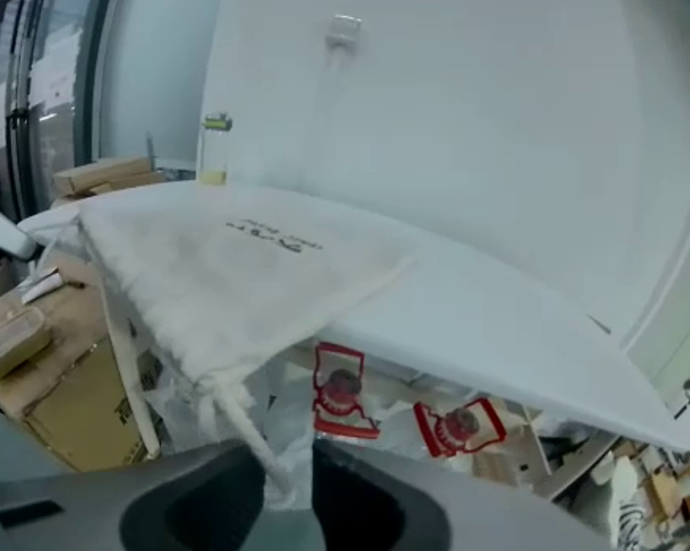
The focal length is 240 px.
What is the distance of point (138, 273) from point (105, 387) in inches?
18.49

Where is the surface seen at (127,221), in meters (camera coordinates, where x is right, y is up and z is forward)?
(-0.206, 0.064, 0.174)

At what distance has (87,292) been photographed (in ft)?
1.281

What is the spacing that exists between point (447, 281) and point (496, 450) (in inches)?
19.13

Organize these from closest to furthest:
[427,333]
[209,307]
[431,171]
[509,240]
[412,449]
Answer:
[209,307], [427,333], [412,449], [431,171], [509,240]

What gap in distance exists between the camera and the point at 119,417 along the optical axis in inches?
13.16

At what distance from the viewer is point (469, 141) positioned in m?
0.664

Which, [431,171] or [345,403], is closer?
[345,403]

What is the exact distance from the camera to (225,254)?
6.49 inches

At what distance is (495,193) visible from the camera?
0.722 m

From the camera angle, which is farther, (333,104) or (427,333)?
(333,104)

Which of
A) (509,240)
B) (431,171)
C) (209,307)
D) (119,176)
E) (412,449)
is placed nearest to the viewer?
(209,307)

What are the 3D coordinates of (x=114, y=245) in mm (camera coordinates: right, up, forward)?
(-163, 30, 125)

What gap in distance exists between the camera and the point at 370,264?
0.735ft

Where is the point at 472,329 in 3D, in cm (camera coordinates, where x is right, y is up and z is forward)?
(11.1, -4.2, 19.6)

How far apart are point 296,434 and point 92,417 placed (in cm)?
44.7

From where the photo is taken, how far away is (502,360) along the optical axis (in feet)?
0.538

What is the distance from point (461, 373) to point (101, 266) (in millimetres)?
252

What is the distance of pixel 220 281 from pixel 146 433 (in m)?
0.711

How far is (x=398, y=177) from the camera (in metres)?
0.708

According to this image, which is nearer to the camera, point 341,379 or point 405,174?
point 341,379

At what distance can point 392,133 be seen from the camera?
0.661 meters

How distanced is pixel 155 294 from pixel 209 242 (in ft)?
0.275
